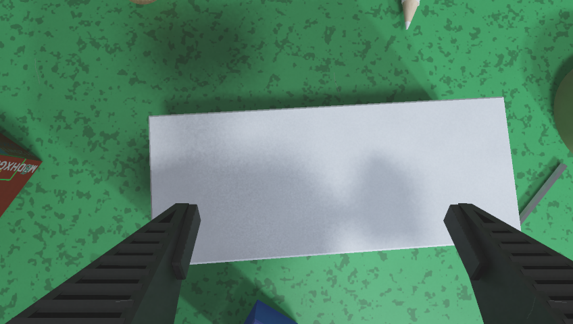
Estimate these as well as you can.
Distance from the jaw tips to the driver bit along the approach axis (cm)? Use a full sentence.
The driver bit lies ahead of the gripper tips, along the gripper axis, by 7.6 centimeters.
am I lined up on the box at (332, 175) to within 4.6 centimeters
yes
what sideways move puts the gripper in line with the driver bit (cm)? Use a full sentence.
The horizontal offset in the image from the tool tip to the driver bit is 13.7 centimeters right.
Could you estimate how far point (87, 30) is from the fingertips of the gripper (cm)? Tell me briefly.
Distance from the fingertips to point (87, 30): 18.8 centimeters.
